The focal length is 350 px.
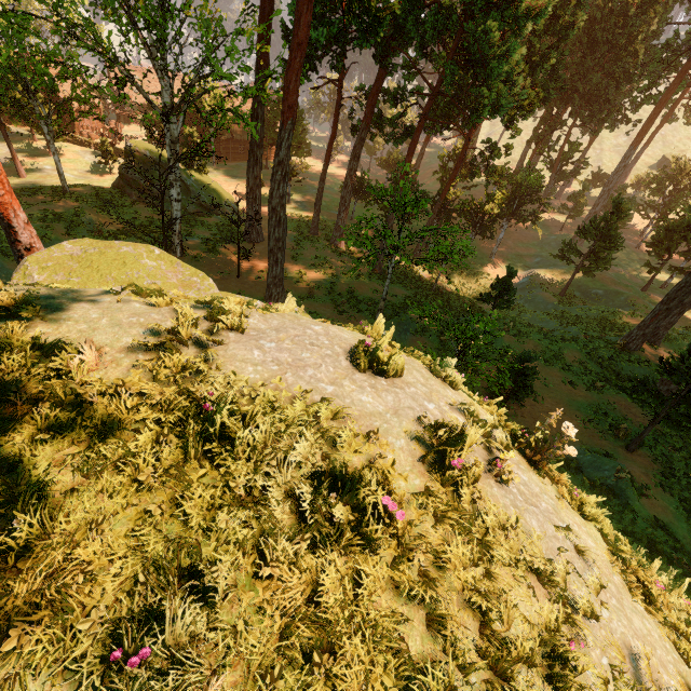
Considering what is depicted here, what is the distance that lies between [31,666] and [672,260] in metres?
63.5

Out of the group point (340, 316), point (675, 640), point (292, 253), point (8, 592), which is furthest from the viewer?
point (292, 253)

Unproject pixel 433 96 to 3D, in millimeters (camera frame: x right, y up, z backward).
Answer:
(5213, 14744, -20469)

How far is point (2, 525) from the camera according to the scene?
2.08 m

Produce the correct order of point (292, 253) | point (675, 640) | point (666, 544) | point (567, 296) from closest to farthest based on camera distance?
point (675, 640) < point (666, 544) < point (292, 253) < point (567, 296)

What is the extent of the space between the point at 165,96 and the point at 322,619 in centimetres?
2143

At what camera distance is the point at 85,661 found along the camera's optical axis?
1.69m

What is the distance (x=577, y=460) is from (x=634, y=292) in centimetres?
2711

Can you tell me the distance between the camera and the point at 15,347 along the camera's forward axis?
3.02 metres

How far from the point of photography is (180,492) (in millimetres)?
2420

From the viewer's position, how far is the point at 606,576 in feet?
11.5

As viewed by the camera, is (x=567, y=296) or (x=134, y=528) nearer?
(x=134, y=528)

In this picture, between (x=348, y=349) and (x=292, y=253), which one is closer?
(x=348, y=349)

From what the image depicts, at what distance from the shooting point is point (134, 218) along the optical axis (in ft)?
88.6

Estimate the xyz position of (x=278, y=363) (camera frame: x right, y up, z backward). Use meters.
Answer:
(-0.74, -0.20, -3.79)

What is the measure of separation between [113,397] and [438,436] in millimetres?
3074

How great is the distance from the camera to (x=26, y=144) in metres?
40.7

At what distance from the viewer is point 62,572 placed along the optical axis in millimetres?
1928

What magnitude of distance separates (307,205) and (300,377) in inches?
1585

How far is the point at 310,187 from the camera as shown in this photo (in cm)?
4600

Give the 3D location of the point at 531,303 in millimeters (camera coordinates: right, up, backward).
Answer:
(16054, 3583, -29781)

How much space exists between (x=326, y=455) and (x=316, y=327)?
2.13 metres

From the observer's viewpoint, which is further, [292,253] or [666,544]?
[292,253]
